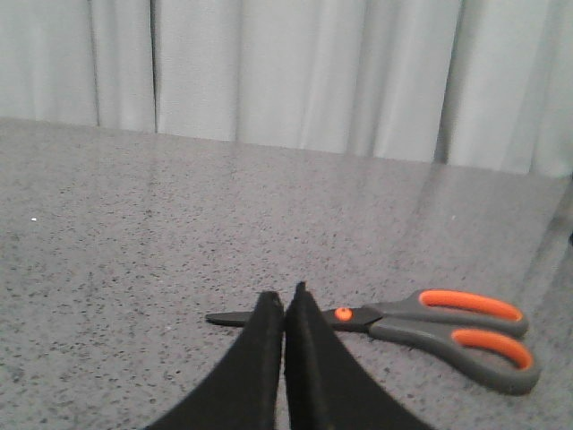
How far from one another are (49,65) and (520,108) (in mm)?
619

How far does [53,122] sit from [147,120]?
0.116 metres

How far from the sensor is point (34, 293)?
25.5cm

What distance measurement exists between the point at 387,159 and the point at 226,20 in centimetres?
28.4

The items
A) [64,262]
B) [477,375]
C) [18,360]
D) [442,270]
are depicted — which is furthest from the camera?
[442,270]

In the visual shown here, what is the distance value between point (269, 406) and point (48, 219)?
1.064ft

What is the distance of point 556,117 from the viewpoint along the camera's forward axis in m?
0.675

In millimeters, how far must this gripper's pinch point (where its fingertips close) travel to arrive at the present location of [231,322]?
145

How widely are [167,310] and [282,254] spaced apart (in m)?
0.106

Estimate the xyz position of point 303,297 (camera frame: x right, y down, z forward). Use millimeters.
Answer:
(4, 24, 107)

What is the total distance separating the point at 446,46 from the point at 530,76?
120mm

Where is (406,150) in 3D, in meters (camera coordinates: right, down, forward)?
(0.172, -0.068, 0.640)

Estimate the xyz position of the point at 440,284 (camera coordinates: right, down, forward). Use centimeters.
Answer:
(11.4, 6.5, 33.2)

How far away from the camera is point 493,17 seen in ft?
1.892

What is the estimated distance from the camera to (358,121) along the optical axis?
0.631m

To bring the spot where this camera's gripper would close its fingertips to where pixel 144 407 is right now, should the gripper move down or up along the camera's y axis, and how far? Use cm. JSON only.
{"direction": "down", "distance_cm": 5.9}

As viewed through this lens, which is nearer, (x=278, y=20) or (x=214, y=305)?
(x=214, y=305)

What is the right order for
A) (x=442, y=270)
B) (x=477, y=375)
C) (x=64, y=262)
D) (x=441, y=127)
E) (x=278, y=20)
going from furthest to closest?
(x=441, y=127), (x=278, y=20), (x=442, y=270), (x=64, y=262), (x=477, y=375)

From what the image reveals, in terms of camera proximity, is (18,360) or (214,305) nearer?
(18,360)

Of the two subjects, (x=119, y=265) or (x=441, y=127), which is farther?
(x=441, y=127)

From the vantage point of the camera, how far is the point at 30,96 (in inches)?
21.91

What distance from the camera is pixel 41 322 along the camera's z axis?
0.234 meters

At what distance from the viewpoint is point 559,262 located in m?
0.395

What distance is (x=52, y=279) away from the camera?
26.9cm

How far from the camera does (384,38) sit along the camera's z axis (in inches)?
23.40

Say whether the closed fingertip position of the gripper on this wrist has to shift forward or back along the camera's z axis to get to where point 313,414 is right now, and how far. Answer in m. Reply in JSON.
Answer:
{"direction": "back", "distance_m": 0.051}

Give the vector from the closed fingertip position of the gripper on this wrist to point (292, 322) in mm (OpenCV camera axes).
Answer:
(2, -6, -19)
